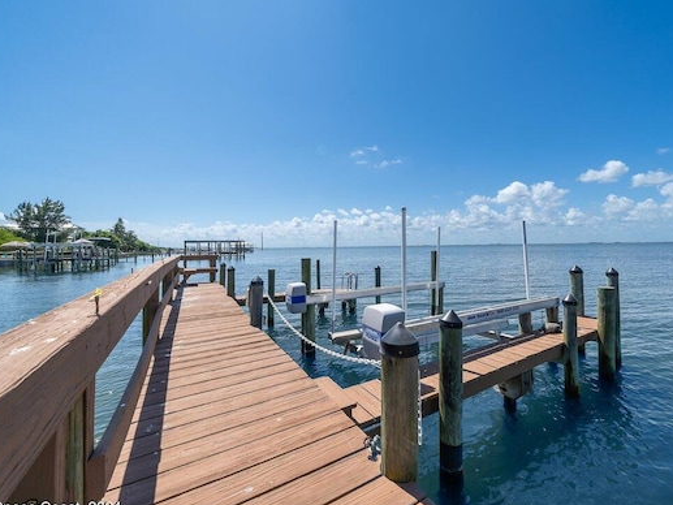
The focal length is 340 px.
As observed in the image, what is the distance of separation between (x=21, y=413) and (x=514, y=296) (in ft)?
65.1

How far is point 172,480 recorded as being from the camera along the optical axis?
7.60ft

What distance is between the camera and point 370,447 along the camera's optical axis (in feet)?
8.61

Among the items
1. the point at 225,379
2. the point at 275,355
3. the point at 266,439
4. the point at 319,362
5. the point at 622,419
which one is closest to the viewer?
the point at 266,439

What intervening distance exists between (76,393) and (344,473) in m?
1.78

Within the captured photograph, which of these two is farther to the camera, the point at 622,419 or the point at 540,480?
the point at 622,419

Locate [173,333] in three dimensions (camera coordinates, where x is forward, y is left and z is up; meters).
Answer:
(5.97, 2.76, -1.41)

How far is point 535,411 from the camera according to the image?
5949 mm

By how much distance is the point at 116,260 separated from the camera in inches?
2253

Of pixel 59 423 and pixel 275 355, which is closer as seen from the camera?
pixel 59 423

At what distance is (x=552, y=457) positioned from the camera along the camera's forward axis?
15.5 feet

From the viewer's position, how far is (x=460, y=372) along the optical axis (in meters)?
3.74

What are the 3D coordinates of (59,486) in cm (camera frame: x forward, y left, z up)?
(129, 100, -85)

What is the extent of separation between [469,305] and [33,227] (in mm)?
80970

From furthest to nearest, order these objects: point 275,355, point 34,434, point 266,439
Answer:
1. point 275,355
2. point 266,439
3. point 34,434

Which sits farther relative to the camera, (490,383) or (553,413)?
(553,413)

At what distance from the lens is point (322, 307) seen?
619 inches

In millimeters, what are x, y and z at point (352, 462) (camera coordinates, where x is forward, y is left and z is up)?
(2447, -123, -1539)

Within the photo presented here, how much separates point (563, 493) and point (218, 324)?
19.4 feet

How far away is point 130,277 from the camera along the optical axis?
364 cm

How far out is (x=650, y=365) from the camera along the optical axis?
25.6 feet

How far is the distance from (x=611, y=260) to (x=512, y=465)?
60.1m

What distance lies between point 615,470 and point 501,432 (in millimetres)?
1492
